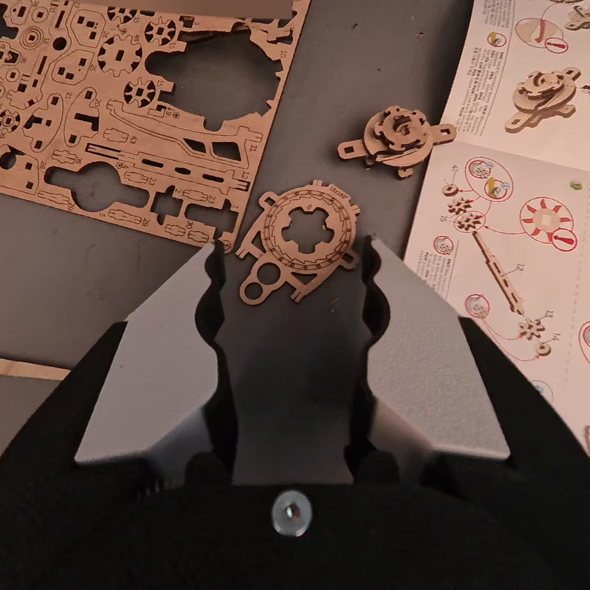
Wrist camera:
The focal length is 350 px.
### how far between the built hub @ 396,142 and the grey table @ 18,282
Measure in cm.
That's roughly 18.0 cm.

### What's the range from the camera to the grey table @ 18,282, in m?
Its depth is about 0.158 m.

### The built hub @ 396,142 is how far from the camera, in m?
Approximately 0.144 m.

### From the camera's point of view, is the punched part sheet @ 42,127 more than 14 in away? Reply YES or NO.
NO

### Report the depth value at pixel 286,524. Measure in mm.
It's 55 mm away.

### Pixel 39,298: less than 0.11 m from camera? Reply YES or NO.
NO

